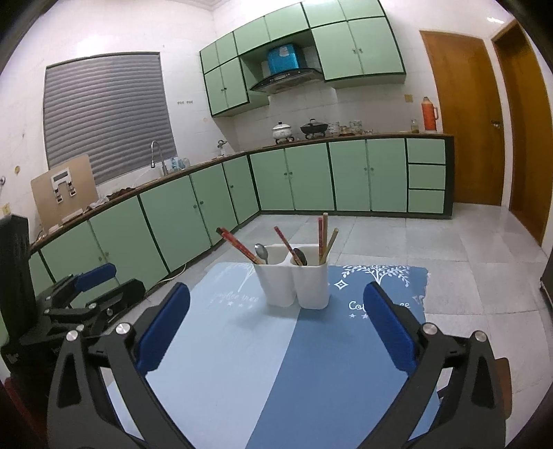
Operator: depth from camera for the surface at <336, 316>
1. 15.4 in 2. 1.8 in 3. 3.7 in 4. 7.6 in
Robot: 1.
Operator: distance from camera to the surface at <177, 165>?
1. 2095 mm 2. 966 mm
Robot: 1.
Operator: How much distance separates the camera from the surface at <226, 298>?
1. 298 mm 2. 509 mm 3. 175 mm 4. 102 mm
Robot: 2.
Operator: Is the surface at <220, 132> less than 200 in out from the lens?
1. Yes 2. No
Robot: 1.
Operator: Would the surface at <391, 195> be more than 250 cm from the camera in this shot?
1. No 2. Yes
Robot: 1.
